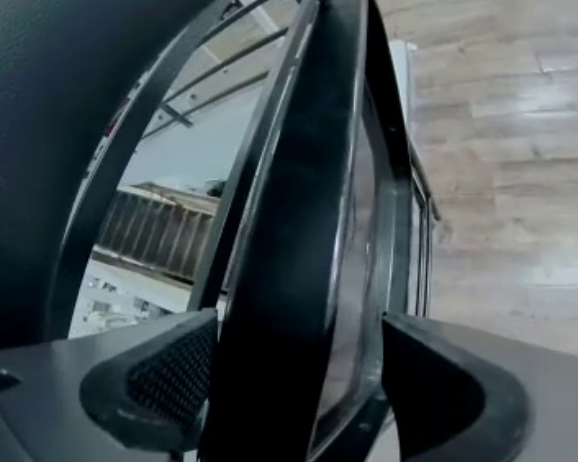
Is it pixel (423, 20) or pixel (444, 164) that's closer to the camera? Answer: Pixel (444, 164).
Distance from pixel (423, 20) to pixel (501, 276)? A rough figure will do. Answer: Around 135 cm.
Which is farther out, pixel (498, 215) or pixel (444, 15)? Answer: Pixel (444, 15).
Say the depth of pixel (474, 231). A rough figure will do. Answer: Around 66 cm.
